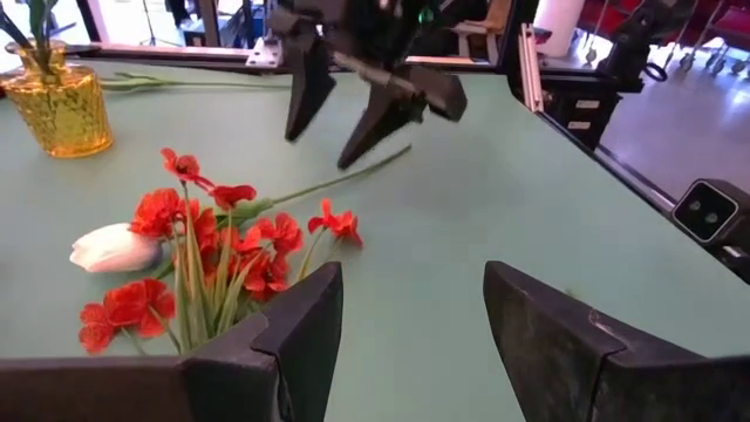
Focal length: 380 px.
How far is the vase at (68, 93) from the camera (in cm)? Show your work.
Real span ≈ 7.4 cm
Edge pixels: (26, 122), (95, 76)
Span in pixels = sqrt((95 - 26)^2 + (122 - 76)^2) = 83 px
Depth = focal length * real span / span in pixels = 380 * 7.4 / 83 = 33.9 cm
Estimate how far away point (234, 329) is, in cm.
6.7
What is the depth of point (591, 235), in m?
0.337
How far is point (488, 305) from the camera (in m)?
0.103
